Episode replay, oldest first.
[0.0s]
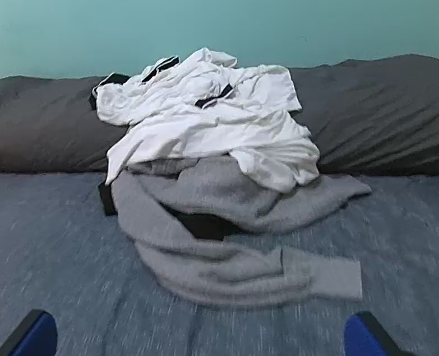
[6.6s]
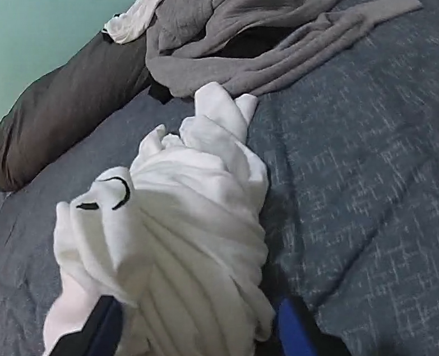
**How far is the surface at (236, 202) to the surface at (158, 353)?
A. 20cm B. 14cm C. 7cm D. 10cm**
D.

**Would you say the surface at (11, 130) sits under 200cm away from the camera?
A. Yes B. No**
A.

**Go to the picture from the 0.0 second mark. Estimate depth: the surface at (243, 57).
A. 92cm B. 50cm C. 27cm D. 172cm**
A.

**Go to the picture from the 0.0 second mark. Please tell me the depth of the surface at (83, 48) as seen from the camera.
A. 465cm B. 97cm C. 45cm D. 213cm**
B.

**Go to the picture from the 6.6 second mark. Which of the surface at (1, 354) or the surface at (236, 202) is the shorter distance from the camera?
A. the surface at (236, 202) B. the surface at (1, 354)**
A.

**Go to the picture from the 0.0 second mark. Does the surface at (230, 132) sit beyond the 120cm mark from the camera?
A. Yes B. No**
B.

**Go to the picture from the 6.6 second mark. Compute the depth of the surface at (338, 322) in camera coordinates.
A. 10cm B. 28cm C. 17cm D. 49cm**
C.

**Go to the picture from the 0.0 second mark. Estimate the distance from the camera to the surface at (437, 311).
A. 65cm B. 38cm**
B.

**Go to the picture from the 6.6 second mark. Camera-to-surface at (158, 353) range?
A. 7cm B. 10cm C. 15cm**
C.

